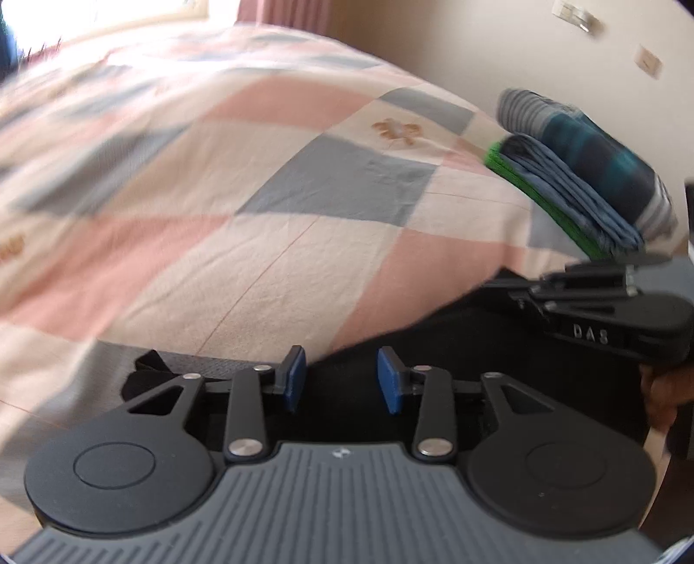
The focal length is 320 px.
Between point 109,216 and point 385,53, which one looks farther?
point 385,53

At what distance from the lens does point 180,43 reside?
62.7 cm

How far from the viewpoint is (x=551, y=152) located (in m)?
0.301

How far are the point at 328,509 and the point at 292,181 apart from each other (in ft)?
0.876

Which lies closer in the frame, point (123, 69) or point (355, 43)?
point (123, 69)

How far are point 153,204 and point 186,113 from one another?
138 mm

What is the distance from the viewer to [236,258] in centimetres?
21.6

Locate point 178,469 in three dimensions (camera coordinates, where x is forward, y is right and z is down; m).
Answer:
(0.051, -0.032, 0.038)

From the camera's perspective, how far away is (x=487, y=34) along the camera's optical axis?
3.465 feet

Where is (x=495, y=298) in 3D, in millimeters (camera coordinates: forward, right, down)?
(183, 95, 12)

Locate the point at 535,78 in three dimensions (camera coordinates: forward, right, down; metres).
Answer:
(0.998, 0.828, -0.848)

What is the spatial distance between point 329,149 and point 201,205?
0.144m

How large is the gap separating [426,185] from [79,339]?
0.333m

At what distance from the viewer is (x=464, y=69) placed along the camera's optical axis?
1.250 meters

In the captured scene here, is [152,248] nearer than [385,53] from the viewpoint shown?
Yes

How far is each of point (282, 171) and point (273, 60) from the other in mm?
393

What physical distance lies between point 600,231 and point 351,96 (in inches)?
13.98

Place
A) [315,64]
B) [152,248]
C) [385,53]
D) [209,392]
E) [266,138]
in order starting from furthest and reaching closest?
1. [385,53]
2. [315,64]
3. [266,138]
4. [152,248]
5. [209,392]

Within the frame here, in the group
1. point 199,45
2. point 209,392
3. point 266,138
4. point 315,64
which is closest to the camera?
point 209,392

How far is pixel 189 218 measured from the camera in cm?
23.9

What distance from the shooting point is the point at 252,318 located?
0.611 ft

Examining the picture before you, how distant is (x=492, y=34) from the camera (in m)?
1.035

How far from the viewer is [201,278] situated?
20.0 centimetres
